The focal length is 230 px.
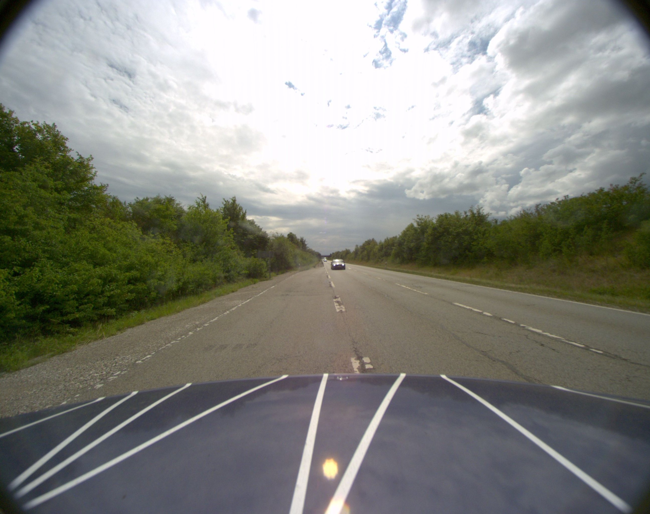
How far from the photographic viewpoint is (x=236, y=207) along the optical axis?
25675 millimetres

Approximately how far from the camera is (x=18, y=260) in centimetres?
531

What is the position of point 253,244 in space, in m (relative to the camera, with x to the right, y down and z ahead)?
(-8.79, -1.87, 27.76)

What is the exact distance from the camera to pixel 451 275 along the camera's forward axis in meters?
20.0

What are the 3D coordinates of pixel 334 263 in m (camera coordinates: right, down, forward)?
(1.31, 0.54, 35.57)

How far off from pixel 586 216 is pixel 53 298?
22.8 metres

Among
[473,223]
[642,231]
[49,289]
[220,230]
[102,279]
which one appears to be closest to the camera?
[49,289]

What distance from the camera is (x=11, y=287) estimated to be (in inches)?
208

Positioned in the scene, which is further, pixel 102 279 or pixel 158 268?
pixel 158 268

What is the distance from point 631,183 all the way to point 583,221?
2.65 meters

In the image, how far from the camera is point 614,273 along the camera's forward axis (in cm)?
1002

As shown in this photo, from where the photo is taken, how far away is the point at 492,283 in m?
14.5

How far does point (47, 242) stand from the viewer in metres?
6.14

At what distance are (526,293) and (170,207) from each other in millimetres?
20604

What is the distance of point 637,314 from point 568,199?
44.3ft

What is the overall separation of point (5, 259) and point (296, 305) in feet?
23.2

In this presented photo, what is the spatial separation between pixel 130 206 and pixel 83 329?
1384 cm

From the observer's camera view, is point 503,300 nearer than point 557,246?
Yes

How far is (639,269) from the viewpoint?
9.39m

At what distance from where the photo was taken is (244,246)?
26.7 metres

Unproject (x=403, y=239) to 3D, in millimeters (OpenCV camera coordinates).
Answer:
(12925, -3390, 38147)

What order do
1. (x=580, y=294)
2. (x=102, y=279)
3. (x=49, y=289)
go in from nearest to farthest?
1. (x=49, y=289)
2. (x=102, y=279)
3. (x=580, y=294)

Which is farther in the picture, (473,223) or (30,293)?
(473,223)
